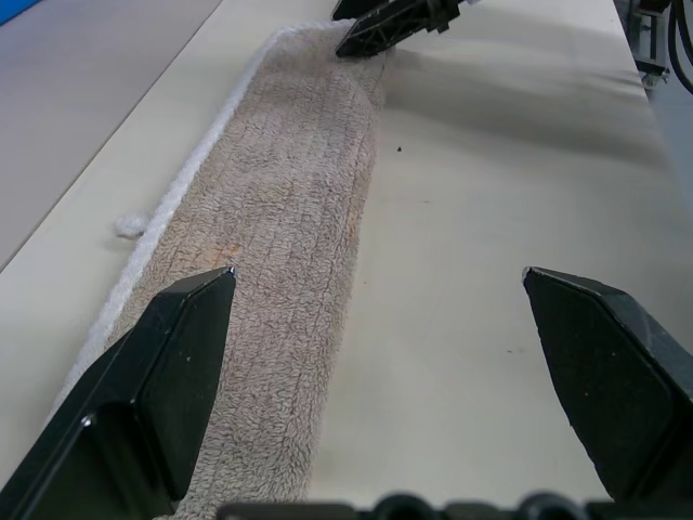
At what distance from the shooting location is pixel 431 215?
248 mm

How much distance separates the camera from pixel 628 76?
36.2 centimetres

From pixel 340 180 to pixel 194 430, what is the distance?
0.193m

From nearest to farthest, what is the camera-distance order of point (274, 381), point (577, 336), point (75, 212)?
point (577, 336) < point (274, 381) < point (75, 212)

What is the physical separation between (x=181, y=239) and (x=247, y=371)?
0.079m

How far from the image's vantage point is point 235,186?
237 millimetres

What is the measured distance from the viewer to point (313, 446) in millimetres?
167

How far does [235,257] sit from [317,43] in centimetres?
21.9

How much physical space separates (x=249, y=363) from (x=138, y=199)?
4.84 inches

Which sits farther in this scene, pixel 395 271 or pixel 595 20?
pixel 595 20

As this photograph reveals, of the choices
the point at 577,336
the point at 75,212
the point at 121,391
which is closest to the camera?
the point at 121,391

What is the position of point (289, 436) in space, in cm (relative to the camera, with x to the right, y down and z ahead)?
(-2.2, 6.9, 16.8)

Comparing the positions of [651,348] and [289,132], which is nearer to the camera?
[651,348]

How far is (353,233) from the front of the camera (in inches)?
9.08

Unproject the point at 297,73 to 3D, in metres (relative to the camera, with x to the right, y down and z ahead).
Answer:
(-0.036, -0.140, 0.314)

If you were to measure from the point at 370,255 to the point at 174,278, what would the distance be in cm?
9.8

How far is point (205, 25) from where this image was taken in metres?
0.373

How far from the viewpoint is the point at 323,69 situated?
12.51 inches

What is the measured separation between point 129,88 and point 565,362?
1.124 ft

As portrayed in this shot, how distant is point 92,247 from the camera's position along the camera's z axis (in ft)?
0.731

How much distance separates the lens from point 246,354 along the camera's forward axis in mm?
185

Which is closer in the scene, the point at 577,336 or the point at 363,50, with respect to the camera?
the point at 577,336

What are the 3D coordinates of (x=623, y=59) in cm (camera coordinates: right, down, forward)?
(24.9, -18.3, 37.9)
